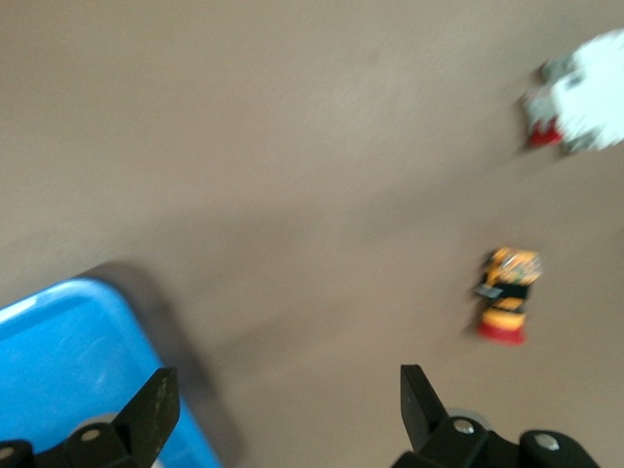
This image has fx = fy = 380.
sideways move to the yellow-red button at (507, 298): 173 mm right
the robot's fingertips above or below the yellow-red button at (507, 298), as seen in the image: below
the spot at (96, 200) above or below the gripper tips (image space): above
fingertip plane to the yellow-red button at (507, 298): 147 mm
